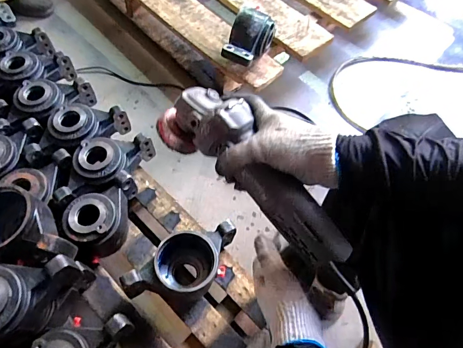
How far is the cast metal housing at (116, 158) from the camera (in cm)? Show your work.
Opposite edges: (74, 171), (151, 140)
Physical size ≈ 18.5 cm
Size in pixels = sqrt((151 - 74)^2 + (171 - 140)^2) = 83 px
Focal length ≈ 350 px
Depth = focal length * physical size / size in pixels = 350 * 18.5 / 83 = 78.0 cm
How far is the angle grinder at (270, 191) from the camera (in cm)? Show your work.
Opposite edges: (181, 92), (357, 290)
Physical size ≈ 32.0 cm
Size in pixels = sqrt((357 - 181)^2 + (290 - 92)^2) = 265 px
Depth = focal length * physical size / size in pixels = 350 * 32.0 / 265 = 42.3 cm
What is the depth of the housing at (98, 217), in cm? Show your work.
Opposite edges: (104, 191), (103, 257)
Physical size ≈ 13.6 cm
Size in pixels = sqrt((104 - 103)^2 + (257 - 191)^2) = 66 px
Depth = focal length * physical size / size in pixels = 350 * 13.6 / 66 = 72.1 cm
